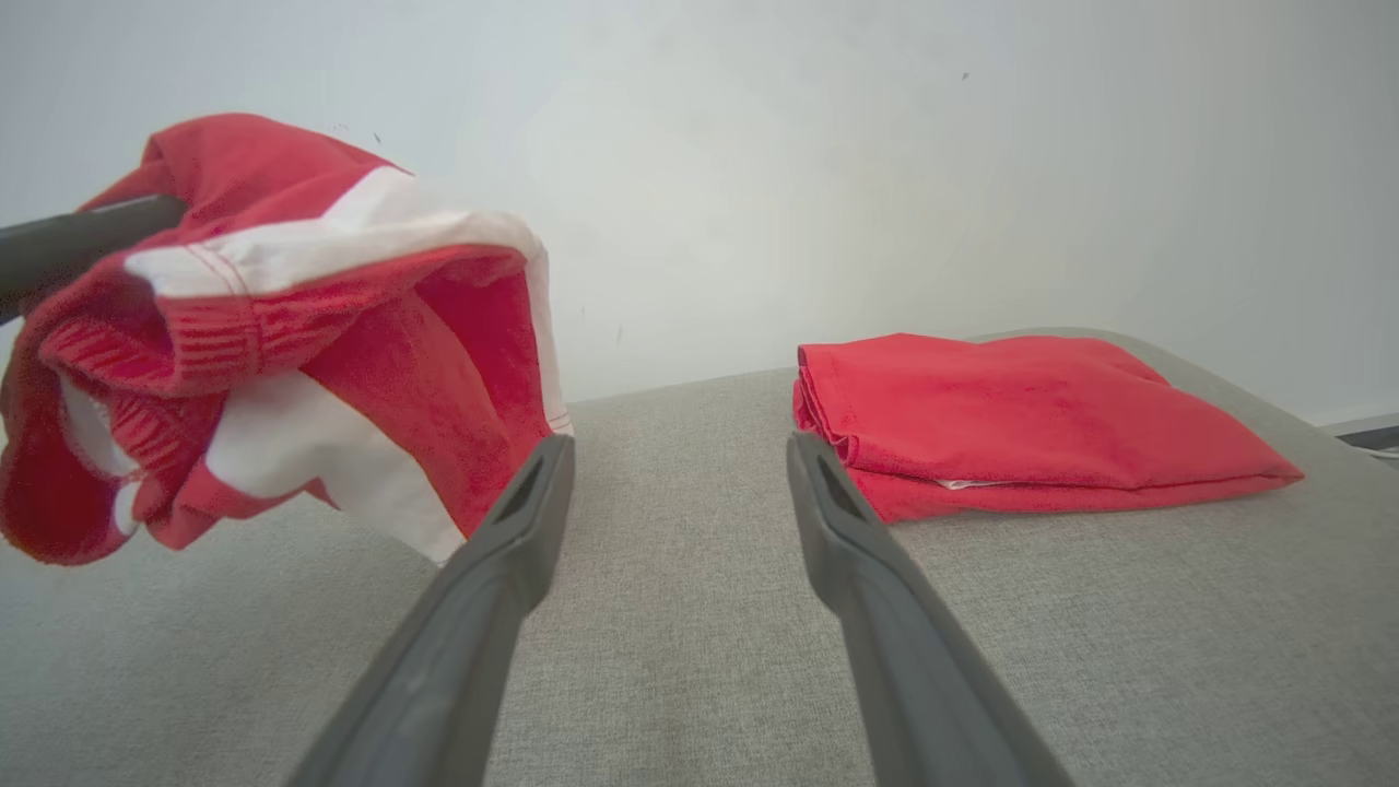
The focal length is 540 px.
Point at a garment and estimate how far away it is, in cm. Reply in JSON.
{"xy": [293, 351], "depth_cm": 14.0}
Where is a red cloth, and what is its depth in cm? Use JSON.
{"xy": [1036, 413], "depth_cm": 27.5}
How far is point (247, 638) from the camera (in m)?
0.254
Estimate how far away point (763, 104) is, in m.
0.494
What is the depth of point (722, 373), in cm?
61.3
